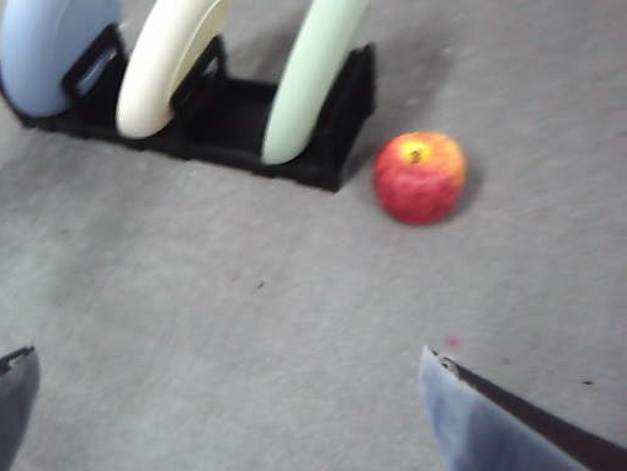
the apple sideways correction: right 14 centimeters
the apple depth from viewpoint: 43 centimeters
